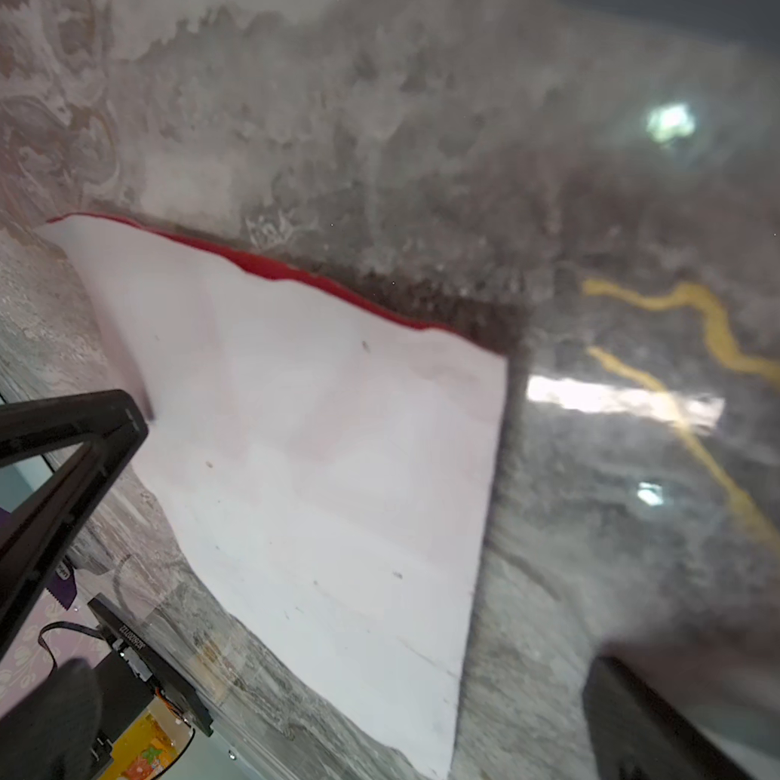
pointing at the paper located at [317, 454]: required horizontal and vertical move
(Unit: centimeters) Tell me briefly.

That's 0.5 cm to the left and 2.4 cm up.

how far till the fingertips are even with the paper located at [317, 454]
(Unit: centimeters) Tell me briefly.

Around 3.8 cm forward.

